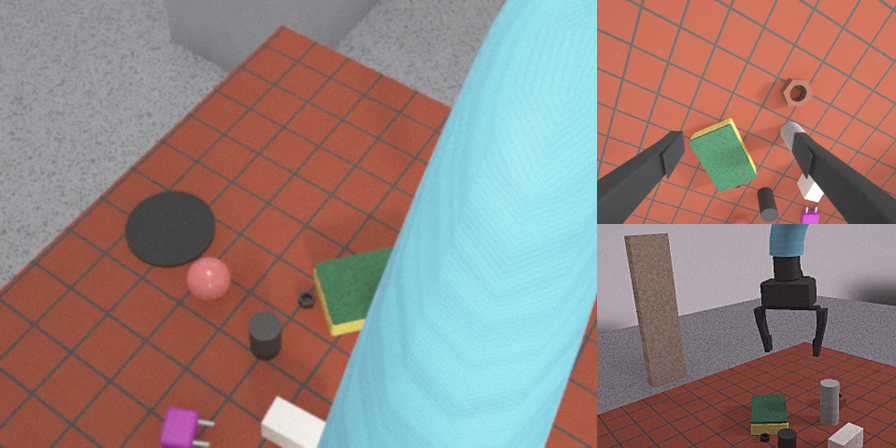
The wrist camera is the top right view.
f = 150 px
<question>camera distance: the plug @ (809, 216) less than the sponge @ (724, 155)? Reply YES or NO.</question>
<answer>NO</answer>
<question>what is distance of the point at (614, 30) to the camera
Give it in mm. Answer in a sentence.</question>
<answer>Along the camera's viewing axis, the point at (614, 30) is 204 mm out.</answer>
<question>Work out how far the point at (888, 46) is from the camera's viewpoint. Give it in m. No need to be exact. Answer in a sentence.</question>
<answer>Measured from the camera, the point at (888, 46) is 0.23 m away.</answer>
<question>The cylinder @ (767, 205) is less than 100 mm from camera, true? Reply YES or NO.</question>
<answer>NO</answer>
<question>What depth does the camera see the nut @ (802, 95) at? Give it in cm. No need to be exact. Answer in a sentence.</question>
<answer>The nut @ (802, 95) sits 23 cm from the camera.</answer>
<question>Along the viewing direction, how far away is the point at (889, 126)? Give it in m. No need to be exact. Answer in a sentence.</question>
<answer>In camera coordinates, the point at (889, 126) has a depth of 0.27 m.</answer>
